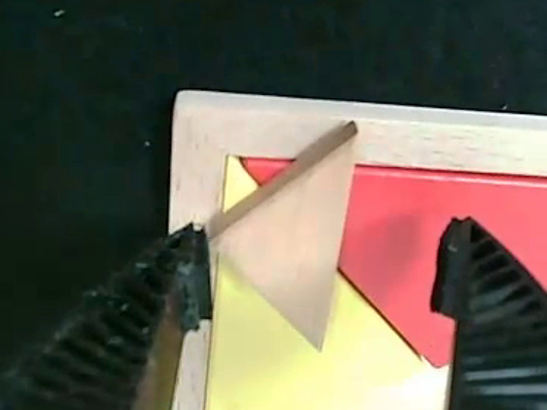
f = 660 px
Input: Give the depth of the tan triangle at (294, 240) relative to the camera. Report lengths in centimeters. Answer in a sentence.
Output: The estimated depth of the tan triangle at (294, 240) from the camera is 13.7 centimeters.
Input: How long would a straight line from the wooden tray at (191, 123) to the tan triangle at (294, 240) be (centimeters)? Answer in a sentence.
Output: The Euclidean distance from the wooden tray at (191, 123) to the tan triangle at (294, 240) measures 3.3 centimeters.
Input: Camera-to-wooden tray at (191, 123) range (centimeters)? Answer in a sentence.
Output: The wooden tray at (191, 123) appears at a camera distance of 12.4 centimeters.
Input: How far is the spot at (477, 312) away from the spot at (327, 297) (centimeters)? Answer in a sentence.
Output: The actual distance between the spot at (477, 312) and the spot at (327, 297) is close to 4.7 centimeters.
Input: What's the depth of the spot at (291, 172) in this frame (centimeters)? Answer in a sentence.
Output: From where the picture was taken, the spot at (291, 172) is about 13.0 centimeters away.
Input: Find which of the spot at (477, 312) and the spot at (244, 125) lies farther from the camera. Answer in a sentence.
Output: Looking at the spot at (477, 312) and the spot at (244, 125), the one further back is the spot at (244, 125).
Input: Let me check the distance from the spot at (418, 81) to the spot at (244, 125). Report lengths in centimeters. Answer in a sentence.
Output: The actual distance between the spot at (418, 81) and the spot at (244, 125) is close to 3.5 centimeters.
Input: The spot at (291, 172) to the spot at (28, 280), how far (centimeters)? Answer in a sentence.
Output: The distance separating the spot at (291, 172) and the spot at (28, 280) is roughly 6.3 centimeters.
